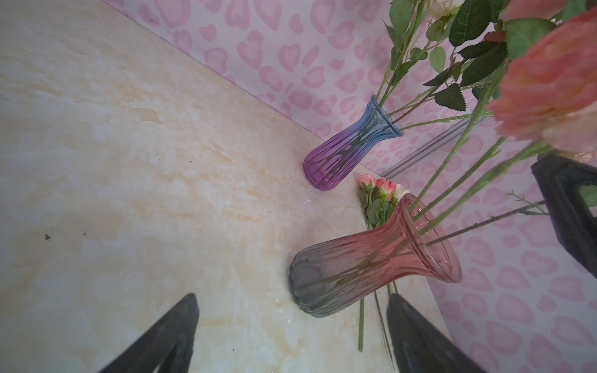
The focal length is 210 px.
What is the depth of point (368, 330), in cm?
40.4
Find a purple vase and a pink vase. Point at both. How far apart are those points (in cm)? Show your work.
Purple vase: at (332, 159), depth ≈ 48.9 cm
Pink vase: at (340, 268), depth ≈ 28.7 cm
Offset in the image plane ≈ 16.6 cm
Depth offset = 48.9 - 28.7 = 20.2 cm
Total distance = √(offset in the image plane² + depth offset²) = √(16.6² + 20.2²) = 26.1 cm
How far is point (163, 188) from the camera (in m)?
0.290
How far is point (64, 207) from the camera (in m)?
0.216
